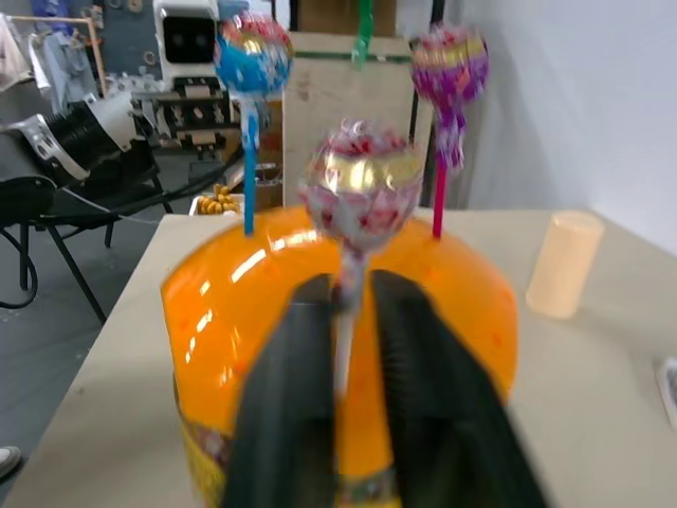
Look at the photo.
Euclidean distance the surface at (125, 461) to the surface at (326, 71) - 0.97 m
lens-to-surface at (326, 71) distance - 1.04 m
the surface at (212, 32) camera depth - 0.32 m
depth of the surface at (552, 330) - 0.45 m
